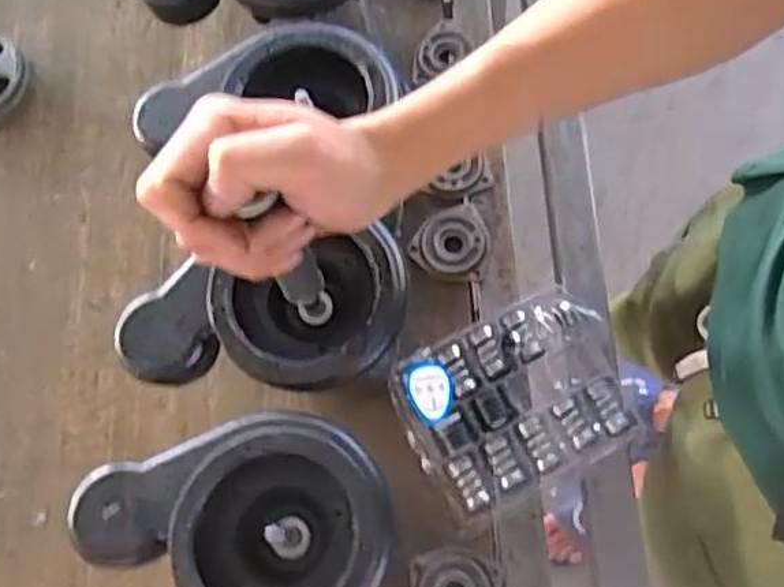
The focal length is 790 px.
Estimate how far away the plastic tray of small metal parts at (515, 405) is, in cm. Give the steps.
Endpoints: (408, 442), (614, 347)
Real size ≈ 17.7 cm
Size in pixels = √((614 − 408)² + (442 − 347)²) = 227 px
Distance = focal length × real size ÷ size in pixels = 790 × 17.7 ÷ 227 = 61.6 cm
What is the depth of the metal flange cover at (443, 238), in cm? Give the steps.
Endpoints: (408, 245), (489, 245)
Real size ≈ 6.8 cm
Size in pixels = 489 − 408 = 81 px
Distance = focal length × real size ÷ size in pixels = 790 × 6.8 ÷ 81 = 66.3 cm
